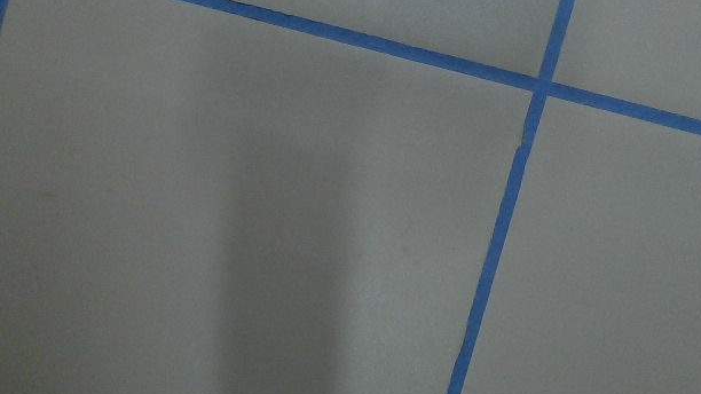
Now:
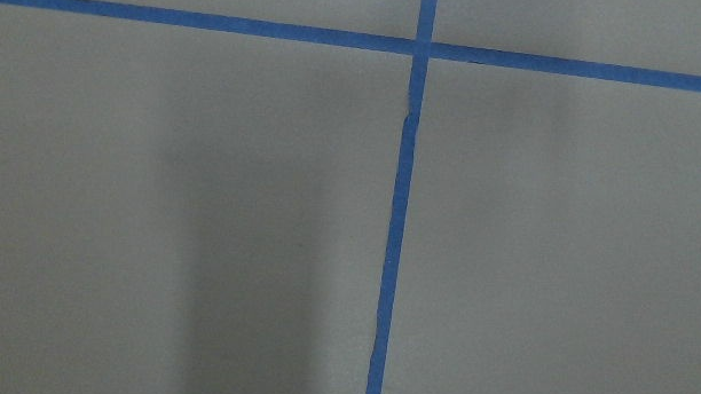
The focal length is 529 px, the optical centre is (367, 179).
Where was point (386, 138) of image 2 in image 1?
[498, 163]
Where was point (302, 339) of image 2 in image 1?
[397, 335]
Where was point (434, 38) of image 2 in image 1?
[556, 79]
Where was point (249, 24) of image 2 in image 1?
[387, 45]
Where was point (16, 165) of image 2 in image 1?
[157, 144]
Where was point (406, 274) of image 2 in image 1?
[498, 288]
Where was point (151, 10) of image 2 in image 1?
[300, 21]
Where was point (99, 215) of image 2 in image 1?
[226, 200]
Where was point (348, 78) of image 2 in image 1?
[471, 105]
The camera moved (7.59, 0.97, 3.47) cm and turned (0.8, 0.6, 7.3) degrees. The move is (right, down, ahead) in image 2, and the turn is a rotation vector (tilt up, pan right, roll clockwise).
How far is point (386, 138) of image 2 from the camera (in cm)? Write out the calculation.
Match in image 1: (498, 163)
Lens distortion: small
Without the rotation = (498, 163) rotated by (-0.8, -0.6, -7.3) degrees = (489, 154)
Parallax in x = 489 - 386 = 103 px
Pixels from centre = 489 - 367 = 122 px
Depth = (focal length · move right - pixels from centre · move ahead) / parallax = (529 · 7.59 - 122 · 3.47) / 103 = (4015.11 - 423.34) / 103 = 3591.77 / 103 = 34.9 cm
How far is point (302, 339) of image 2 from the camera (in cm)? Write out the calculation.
Match in image 1: (397, 335)
Lens distortion: small
Without the rotation = (397, 335) rotated by (-0.8, -0.6, -7.3) degrees = (412, 338)
Parallax in x = 412 - 302 = 110 px
Pixels from centre = 412 - 367 = 45 px
Depth = (focal length · move right - pixels from centre · move ahead) / parallax = (529 · 7.59 - 45 · 3.47) / 110 = (4015.11 - 156.15) / 110 = 3858.96 / 110 = 35.1 cm
